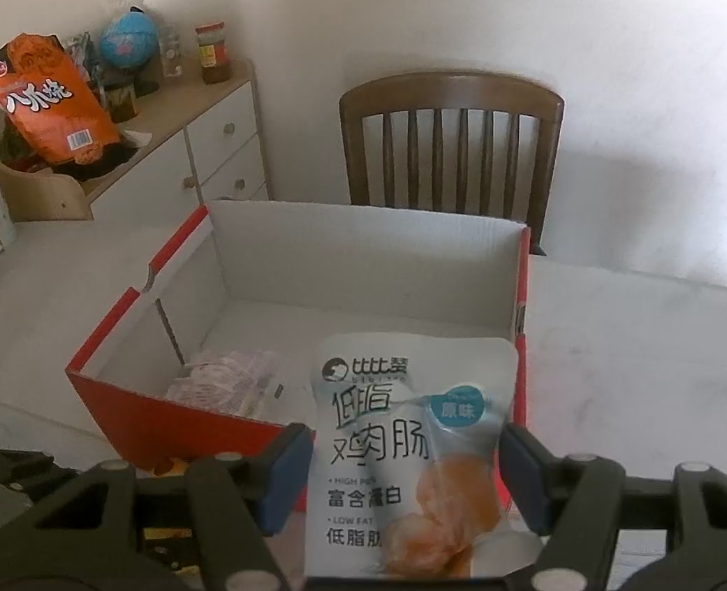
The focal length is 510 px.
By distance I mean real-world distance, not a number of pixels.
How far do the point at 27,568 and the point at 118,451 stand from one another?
0.333 m

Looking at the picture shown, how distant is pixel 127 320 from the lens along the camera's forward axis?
0.346m

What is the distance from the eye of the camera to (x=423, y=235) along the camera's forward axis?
405 mm

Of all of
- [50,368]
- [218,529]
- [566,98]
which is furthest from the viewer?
[566,98]

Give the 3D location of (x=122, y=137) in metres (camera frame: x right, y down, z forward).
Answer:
(-0.375, -0.245, 0.720)

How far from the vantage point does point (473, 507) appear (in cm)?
12.9

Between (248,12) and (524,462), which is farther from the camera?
(248,12)

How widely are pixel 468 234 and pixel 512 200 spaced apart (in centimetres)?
77.7

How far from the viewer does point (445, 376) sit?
0.494 feet

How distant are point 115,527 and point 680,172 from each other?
124.0 cm

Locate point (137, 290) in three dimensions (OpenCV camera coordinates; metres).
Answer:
(-0.166, -0.005, 0.357)

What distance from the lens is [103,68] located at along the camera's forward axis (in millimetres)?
1007

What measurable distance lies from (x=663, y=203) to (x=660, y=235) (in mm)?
87

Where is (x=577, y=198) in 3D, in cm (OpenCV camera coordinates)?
(49.0, -22.9, 111.7)

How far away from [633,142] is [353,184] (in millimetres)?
621

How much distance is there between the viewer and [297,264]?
45.5 centimetres

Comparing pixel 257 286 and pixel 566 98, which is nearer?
pixel 257 286

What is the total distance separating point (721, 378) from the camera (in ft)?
1.230

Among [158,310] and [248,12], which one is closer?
[158,310]

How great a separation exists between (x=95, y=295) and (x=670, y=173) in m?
1.136

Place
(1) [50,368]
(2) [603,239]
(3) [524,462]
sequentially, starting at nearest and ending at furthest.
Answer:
(3) [524,462] < (1) [50,368] < (2) [603,239]

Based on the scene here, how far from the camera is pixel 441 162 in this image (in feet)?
3.584

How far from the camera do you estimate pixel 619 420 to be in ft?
1.176
